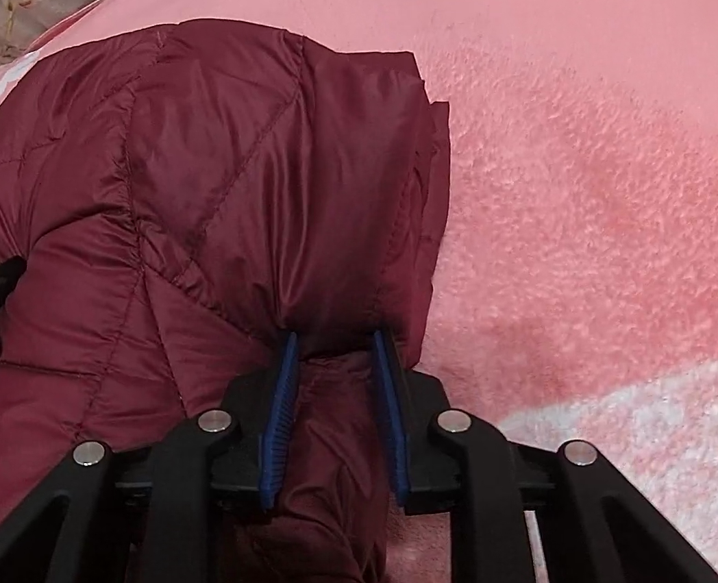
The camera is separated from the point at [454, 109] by 7.3 inches.
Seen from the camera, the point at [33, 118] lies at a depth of 5.5 inches.
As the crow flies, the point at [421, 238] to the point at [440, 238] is 0.6 inches.
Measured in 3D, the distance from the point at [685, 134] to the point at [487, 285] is 5.4 inches.
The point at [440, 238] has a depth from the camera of 5.9 inches.
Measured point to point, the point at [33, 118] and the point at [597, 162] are 10.1 inches apart.
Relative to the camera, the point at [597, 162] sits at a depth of 6.1 inches.
